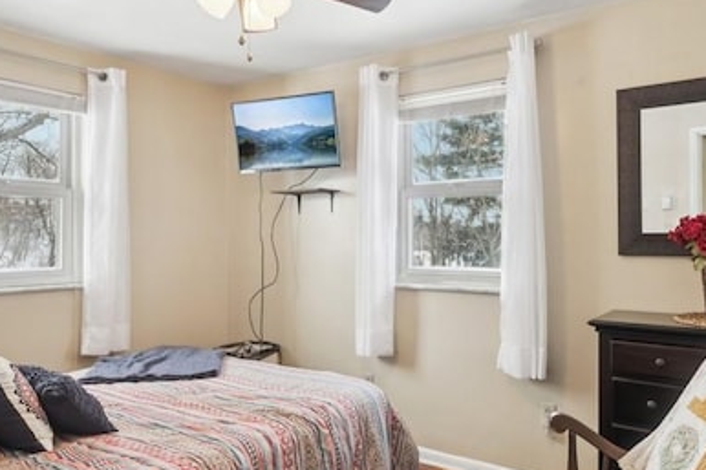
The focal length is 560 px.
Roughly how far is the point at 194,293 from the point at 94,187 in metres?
1.01

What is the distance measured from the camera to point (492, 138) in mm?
3128

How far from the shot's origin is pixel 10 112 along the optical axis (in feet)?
10.9

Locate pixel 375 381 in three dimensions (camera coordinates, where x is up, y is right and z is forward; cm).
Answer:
(-91, 15, 349)

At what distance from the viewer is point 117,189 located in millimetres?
3511

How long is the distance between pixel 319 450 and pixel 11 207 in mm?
2367

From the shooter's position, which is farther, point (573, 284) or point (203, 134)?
point (203, 134)

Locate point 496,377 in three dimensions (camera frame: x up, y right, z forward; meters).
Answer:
(-0.78, 0.79, 2.99)

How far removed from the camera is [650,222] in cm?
250

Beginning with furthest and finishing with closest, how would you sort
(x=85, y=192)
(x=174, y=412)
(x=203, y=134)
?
(x=203, y=134) > (x=85, y=192) > (x=174, y=412)

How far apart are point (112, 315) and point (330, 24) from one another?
6.96 ft

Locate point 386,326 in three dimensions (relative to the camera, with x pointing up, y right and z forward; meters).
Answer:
(-0.54, 0.21, 3.31)

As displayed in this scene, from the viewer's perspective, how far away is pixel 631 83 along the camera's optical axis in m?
2.58

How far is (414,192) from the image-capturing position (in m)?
3.43

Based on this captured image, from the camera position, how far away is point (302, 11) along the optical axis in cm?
287

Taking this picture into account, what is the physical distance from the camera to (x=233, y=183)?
14.0 feet

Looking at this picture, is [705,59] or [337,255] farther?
[337,255]

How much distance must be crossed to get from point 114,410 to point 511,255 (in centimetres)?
191

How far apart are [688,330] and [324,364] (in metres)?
2.30

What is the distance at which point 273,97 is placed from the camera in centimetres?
393

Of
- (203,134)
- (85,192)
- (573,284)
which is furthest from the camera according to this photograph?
(203,134)

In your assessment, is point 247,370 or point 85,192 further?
point 85,192

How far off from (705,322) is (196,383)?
2222 millimetres
